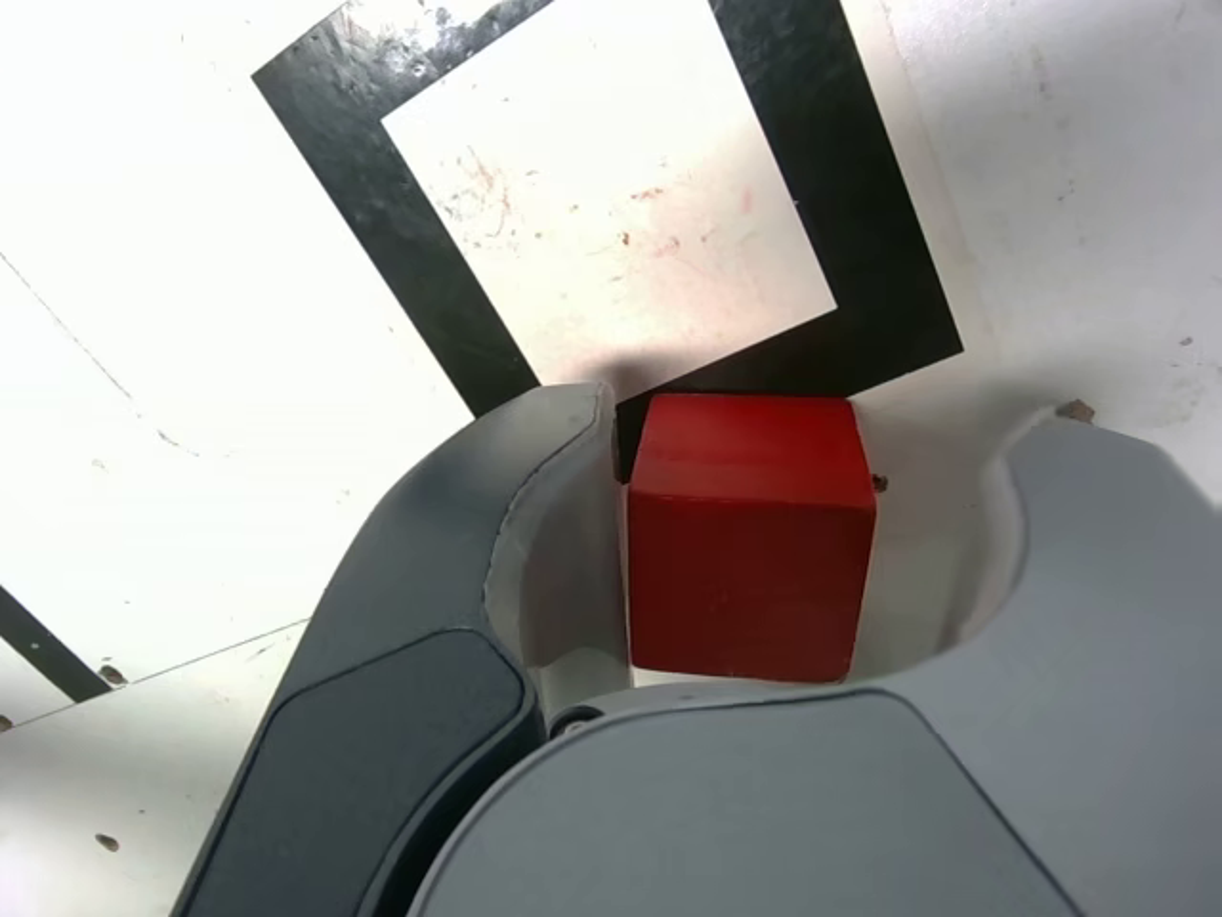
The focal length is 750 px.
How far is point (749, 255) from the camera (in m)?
0.14
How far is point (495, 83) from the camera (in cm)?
13.2
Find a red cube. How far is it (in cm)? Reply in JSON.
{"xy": [749, 545], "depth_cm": 12.1}
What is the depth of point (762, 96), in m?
0.13
